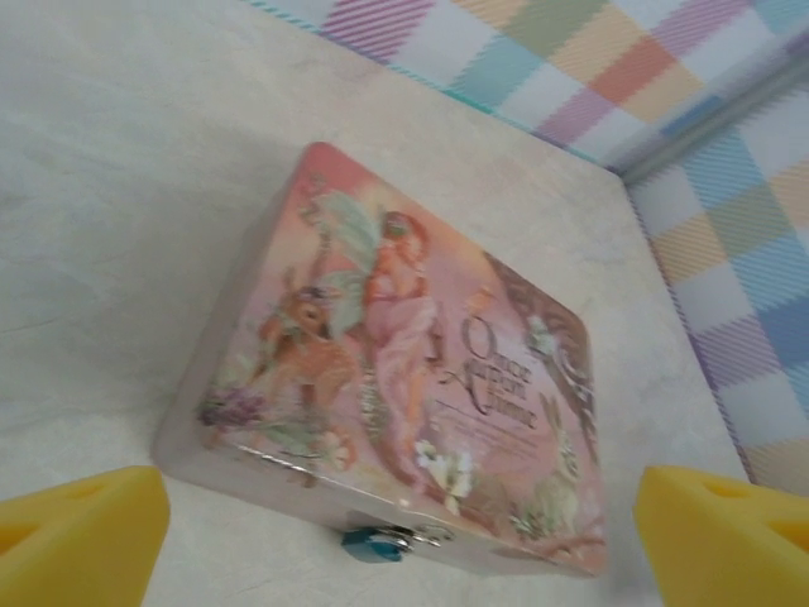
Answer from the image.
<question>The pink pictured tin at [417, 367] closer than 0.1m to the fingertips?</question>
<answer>no</answer>
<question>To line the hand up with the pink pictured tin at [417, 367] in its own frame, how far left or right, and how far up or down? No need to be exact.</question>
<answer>0.01m right, then 0.07m down.</answer>
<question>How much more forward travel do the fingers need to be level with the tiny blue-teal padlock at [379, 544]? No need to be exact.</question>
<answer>0.10m forward.</answer>
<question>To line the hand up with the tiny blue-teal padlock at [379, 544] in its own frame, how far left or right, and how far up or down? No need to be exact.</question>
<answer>0.01m left, then 0.15m down.</answer>
